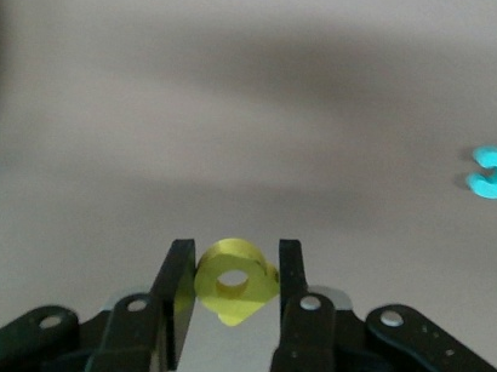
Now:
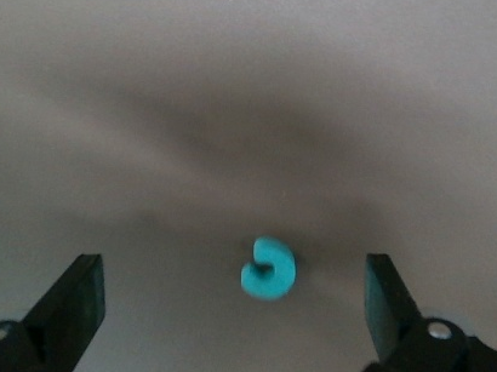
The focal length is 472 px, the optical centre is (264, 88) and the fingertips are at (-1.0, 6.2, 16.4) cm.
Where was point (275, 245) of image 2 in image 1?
[494, 151]
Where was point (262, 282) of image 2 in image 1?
[495, 184]
